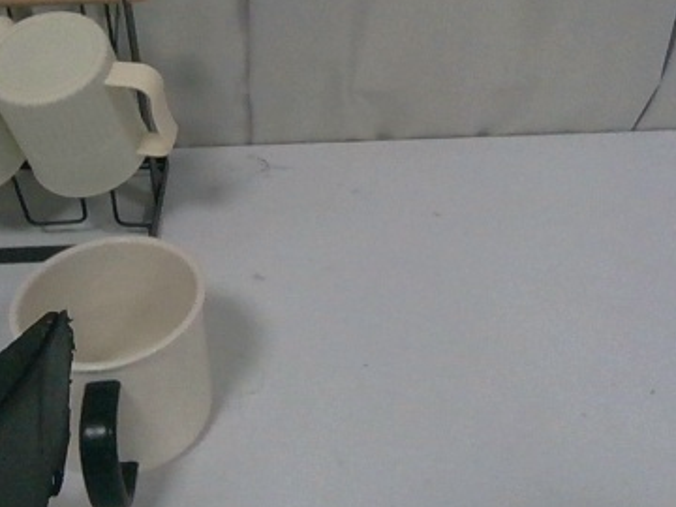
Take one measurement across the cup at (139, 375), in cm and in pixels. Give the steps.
Physical size: about 11.8 cm
Edge pixels: (80, 247), (176, 455)
Apparent size = sqrt((176 - 80)^2 + (455 - 247)^2) = 229 px
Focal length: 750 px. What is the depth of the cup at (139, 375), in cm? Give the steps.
Depth = focal length * physical size / apparent size = 750 * 11.8 / 229 = 38.6 cm
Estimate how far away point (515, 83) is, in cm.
61.9
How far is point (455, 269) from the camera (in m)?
0.505
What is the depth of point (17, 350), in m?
0.088
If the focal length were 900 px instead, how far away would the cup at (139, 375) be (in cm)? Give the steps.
Depth = focal length * physical size / apparent size = 900 * 11.8 / 229 = 46.4 cm
